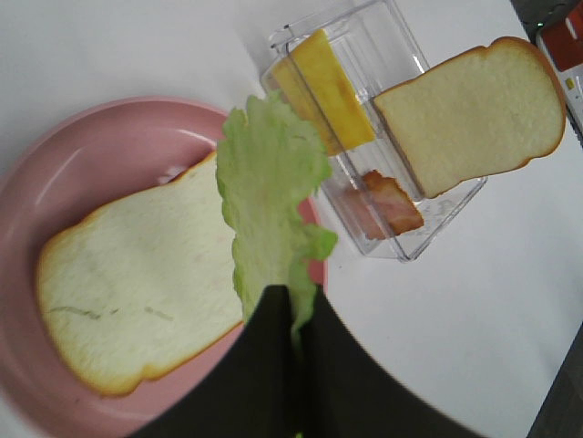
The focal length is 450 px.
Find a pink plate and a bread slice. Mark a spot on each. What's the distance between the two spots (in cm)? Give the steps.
Pink plate: pixel (110, 152), depth ≈ 27.9 cm
Bread slice: pixel (485, 113), depth ≈ 36.1 cm
Difference in the image plane ≈ 26.9 cm
Depth difference = 36.1 - 27.9 = 8.2 cm
Total distance = √(difference in the image plane² + depth difference²) = √(26.9² + 8.2²) = 28.1 cm
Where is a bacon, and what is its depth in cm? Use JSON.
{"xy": [397, 210], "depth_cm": 31.4}
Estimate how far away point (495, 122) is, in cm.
35.9
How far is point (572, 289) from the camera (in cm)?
53.8
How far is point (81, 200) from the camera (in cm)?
26.8
